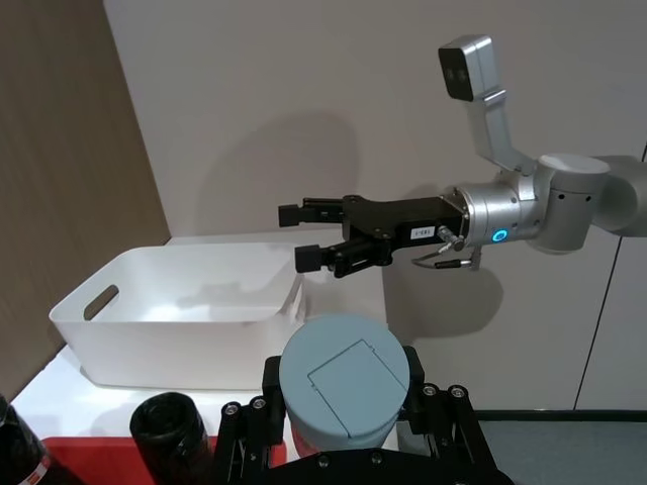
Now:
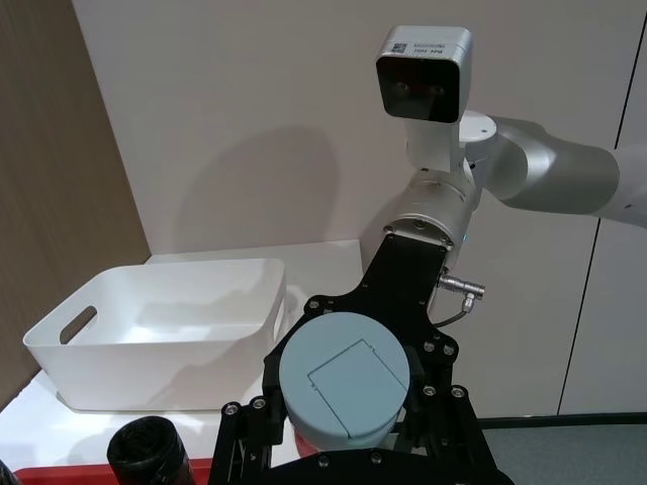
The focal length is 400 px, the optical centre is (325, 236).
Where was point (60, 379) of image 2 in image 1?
[83, 354]
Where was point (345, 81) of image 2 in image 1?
[368, 65]
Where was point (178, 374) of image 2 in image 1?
[197, 353]
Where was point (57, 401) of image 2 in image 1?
[80, 375]
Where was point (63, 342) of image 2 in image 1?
[86, 318]
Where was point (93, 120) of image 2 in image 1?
[116, 102]
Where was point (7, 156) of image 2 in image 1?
[34, 136]
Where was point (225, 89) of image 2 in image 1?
[247, 72]
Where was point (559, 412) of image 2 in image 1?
[576, 407]
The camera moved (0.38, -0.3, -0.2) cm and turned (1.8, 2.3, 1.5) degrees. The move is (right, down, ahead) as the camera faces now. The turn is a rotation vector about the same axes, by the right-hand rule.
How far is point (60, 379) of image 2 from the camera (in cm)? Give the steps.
Match in image 1: (83, 354)
Lens distortion: small
Without the rotation = (83, 354) rotated by (-1.8, -2.3, -1.5) degrees = (61, 378)
Parallax in x = 61 − 60 = 1 px, too small to triangulate
Depth by eye ≈ 47.4 cm
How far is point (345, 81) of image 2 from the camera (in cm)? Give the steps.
Match in image 1: (368, 65)
Lens distortion: small
Without the rotation = (368, 65) rotated by (-1.8, -2.3, -1.5) degrees = (347, 79)
Parallax in x = 347 − 345 = 2 px, too small to triangulate
Depth by eye ≈ 78.3 cm
